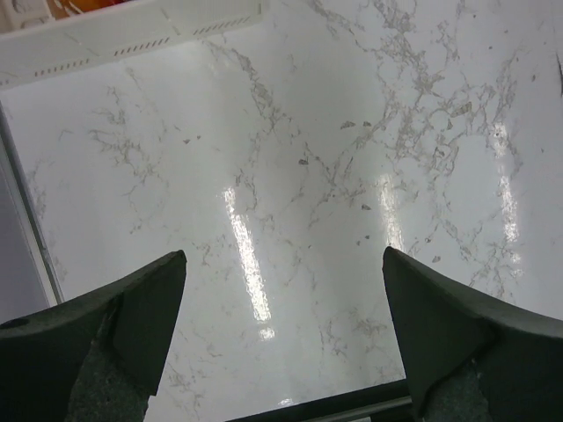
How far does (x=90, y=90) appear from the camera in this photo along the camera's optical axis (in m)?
0.351

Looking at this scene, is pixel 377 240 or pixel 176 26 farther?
pixel 377 240

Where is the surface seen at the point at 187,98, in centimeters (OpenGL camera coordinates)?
(-10.3, 11.8, -35.7)

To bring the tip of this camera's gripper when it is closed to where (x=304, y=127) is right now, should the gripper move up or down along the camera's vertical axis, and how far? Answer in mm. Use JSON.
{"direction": "up", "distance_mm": 109}

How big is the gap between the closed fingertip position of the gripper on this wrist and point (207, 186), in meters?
0.242

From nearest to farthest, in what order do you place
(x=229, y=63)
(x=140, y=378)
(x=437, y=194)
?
(x=140, y=378) → (x=229, y=63) → (x=437, y=194)

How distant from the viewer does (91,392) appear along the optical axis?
7.7 centimetres

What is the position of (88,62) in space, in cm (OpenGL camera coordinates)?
(-19.5, 14.8, -33.7)

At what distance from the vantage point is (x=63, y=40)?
285 mm

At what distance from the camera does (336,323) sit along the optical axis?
401mm

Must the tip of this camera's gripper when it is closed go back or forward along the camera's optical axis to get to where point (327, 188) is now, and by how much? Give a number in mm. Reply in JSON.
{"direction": "forward", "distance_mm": 229}

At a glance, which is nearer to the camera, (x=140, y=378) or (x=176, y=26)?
(x=140, y=378)

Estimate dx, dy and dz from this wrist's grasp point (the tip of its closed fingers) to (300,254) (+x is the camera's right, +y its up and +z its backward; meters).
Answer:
(0.017, -0.029, -0.238)

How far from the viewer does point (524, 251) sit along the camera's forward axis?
0.401 m

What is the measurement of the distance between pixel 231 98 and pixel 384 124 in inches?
6.52

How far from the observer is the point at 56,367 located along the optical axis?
0.217 ft

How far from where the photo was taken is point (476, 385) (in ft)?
0.249

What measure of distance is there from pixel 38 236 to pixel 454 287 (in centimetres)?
41.5

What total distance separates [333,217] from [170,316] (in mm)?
274

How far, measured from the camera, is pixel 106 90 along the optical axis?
1.154 feet

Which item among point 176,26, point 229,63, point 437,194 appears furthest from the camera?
point 437,194

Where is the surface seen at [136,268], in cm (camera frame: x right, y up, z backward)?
(-16.5, -6.2, -37.9)

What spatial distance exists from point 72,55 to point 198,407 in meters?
0.398

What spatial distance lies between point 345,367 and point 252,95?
1.080 feet

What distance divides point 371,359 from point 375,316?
53 mm

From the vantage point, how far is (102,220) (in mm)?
370

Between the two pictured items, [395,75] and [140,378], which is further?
[395,75]
